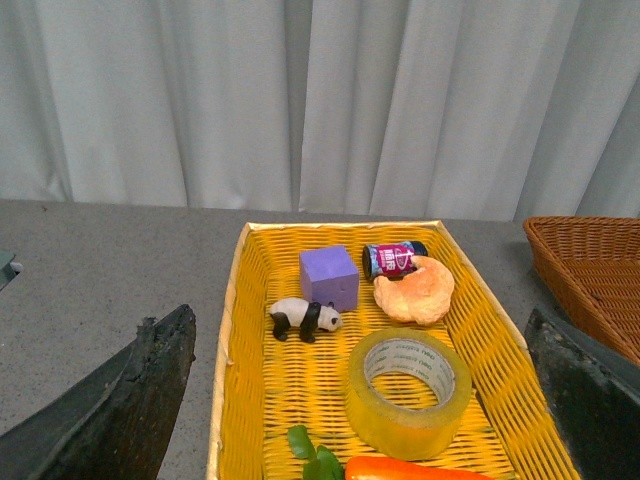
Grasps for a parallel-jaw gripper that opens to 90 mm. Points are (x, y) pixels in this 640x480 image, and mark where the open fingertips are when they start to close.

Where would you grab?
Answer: [[265, 321], [344, 332]]

